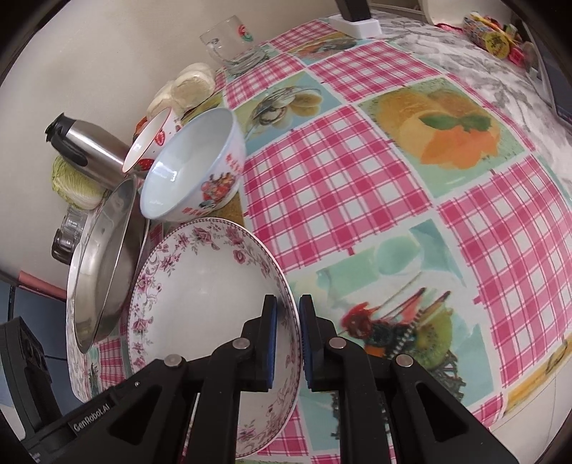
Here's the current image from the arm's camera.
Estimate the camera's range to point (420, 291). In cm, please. 10.2cm
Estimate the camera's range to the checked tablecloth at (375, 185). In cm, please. 13.3cm
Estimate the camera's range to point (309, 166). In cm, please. 16.4cm
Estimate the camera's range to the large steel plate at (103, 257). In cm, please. 26.1cm
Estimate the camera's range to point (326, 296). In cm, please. 12.6cm
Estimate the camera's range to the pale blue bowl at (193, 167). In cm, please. 19.5cm
